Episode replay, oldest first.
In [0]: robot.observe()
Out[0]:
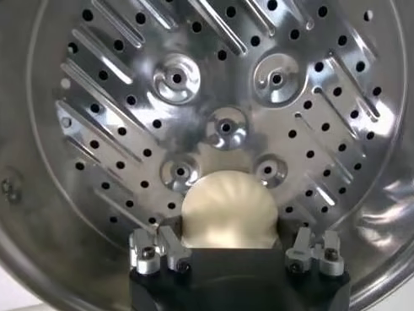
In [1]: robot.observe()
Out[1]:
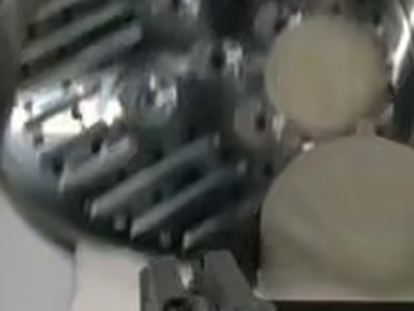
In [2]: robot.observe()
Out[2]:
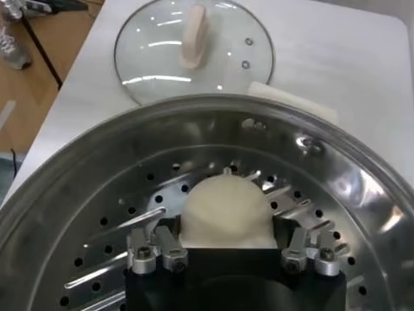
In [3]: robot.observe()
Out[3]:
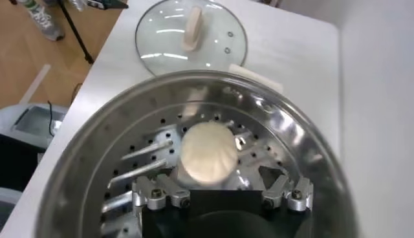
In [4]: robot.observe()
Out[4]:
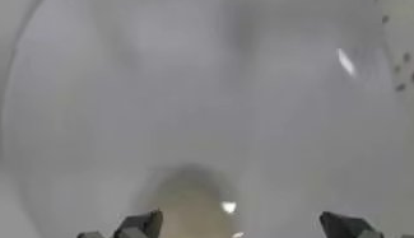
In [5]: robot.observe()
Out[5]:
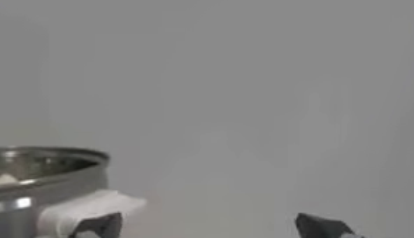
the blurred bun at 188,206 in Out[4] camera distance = 35.2 centimeters
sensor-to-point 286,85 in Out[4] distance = 36.0 centimeters
